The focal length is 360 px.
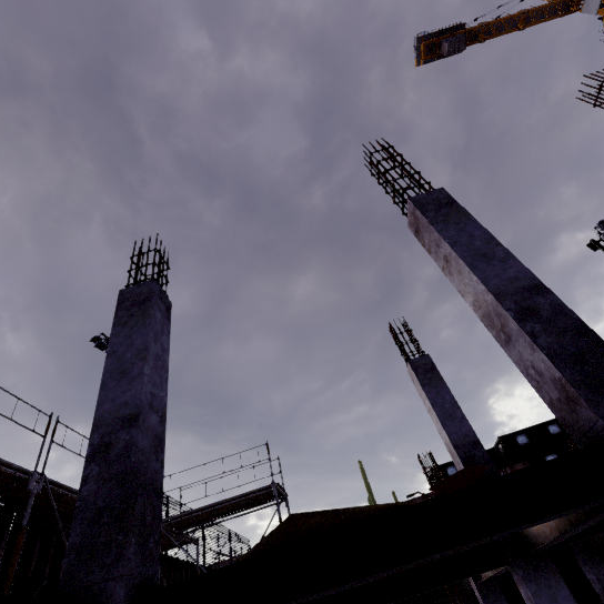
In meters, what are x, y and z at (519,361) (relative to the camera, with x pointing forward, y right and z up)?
(4.11, 2.54, -0.69)

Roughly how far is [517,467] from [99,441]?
101ft

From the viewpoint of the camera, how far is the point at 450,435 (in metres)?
8.01

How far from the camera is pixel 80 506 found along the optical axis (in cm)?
361

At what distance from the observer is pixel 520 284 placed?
424 cm

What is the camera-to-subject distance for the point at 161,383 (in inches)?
195

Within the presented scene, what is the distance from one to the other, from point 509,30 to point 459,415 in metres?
60.0

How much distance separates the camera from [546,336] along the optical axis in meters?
3.73

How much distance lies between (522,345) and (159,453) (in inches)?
174

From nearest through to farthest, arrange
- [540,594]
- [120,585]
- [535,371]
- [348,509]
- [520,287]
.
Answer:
[348,509] → [120,585] → [535,371] → [520,287] → [540,594]

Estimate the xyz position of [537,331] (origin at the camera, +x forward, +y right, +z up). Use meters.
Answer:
(3.79, 2.54, -0.31)

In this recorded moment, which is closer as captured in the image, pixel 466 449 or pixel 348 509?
pixel 348 509

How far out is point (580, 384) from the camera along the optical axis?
3341mm

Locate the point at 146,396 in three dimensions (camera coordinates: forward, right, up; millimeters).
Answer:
(4433, -1929, -1173)

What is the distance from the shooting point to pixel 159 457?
4.29 meters

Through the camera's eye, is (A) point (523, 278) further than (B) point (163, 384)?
No

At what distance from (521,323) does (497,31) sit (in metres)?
60.4

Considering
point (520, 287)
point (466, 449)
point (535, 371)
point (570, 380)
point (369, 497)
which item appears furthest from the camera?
point (369, 497)

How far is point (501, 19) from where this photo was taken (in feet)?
149

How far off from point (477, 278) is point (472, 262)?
290mm

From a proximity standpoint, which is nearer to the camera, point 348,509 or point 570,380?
point 348,509

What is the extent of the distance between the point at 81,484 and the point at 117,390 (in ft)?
3.58

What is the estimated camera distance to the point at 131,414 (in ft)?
13.8
